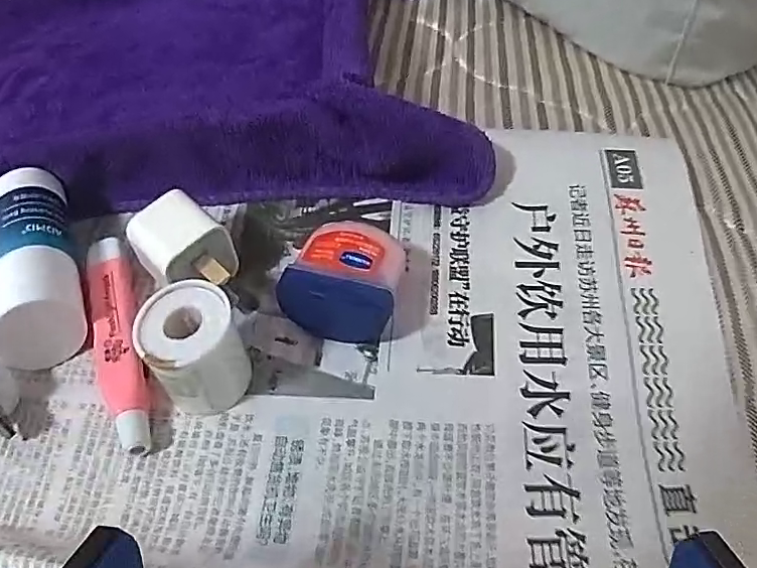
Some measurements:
Length of the white tape roll?

4.0cm end to end.

Give the depth of the white tape roll relative to the camera.

I'd estimate 17.6cm.

